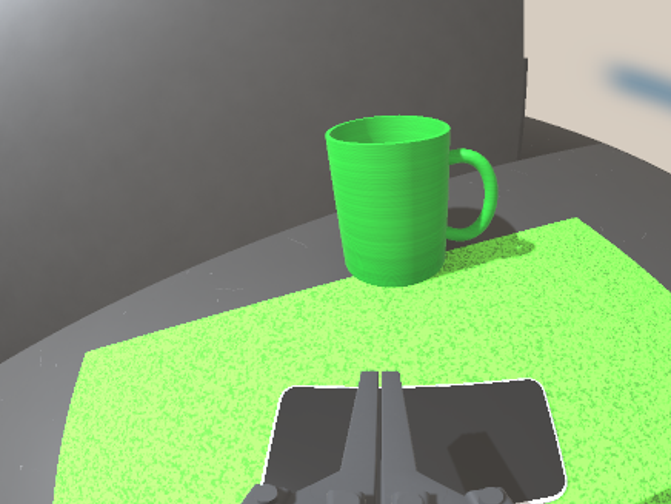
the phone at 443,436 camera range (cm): 13.3
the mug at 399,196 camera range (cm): 19.7
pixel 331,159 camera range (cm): 21.2
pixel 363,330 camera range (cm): 21.1
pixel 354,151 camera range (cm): 18.9
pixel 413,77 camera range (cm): 56.9
